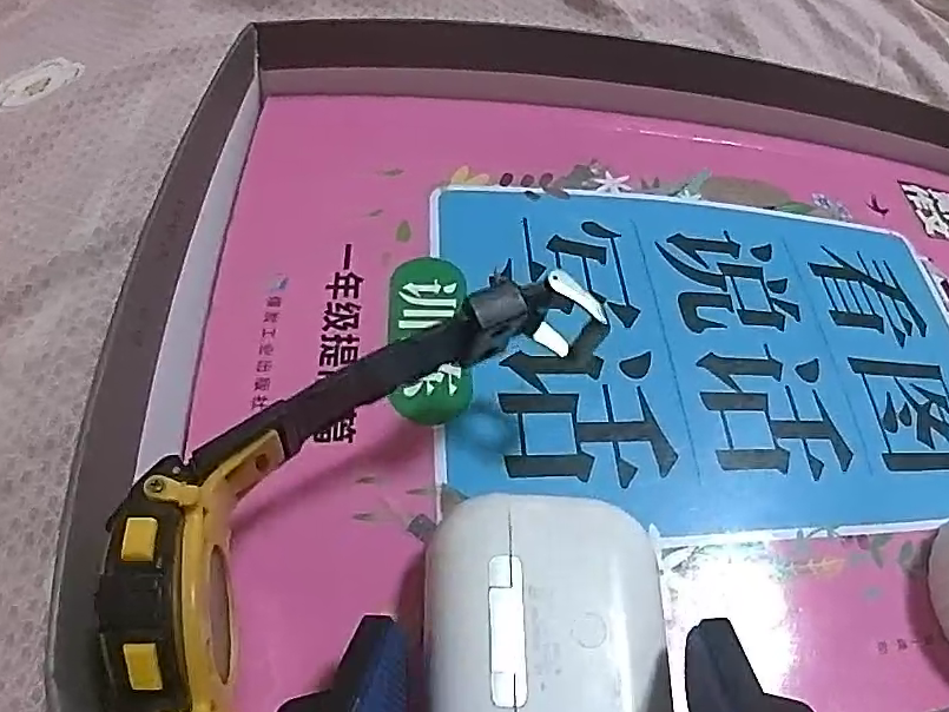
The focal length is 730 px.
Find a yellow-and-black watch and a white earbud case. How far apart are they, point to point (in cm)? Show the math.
Yellow-and-black watch: pixel (171, 595), depth ~ 9.5 cm
White earbud case: pixel (548, 654), depth ~ 11.7 cm
Difference across the image ~ 5.7 cm
Depth difference = 11.7 - 9.5 = 2.2 cm
Straight-line distance = sqrt(difference across the image**2 + depth difference**2) = sqrt(5.7**2 + 2.2**2) = 6.1 cm
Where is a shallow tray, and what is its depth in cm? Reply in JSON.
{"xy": [153, 301], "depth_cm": 14.2}
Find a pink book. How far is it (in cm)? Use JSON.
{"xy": [684, 254], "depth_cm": 20.5}
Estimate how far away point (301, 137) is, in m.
0.203
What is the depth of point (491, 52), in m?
0.217
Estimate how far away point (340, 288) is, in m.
0.177
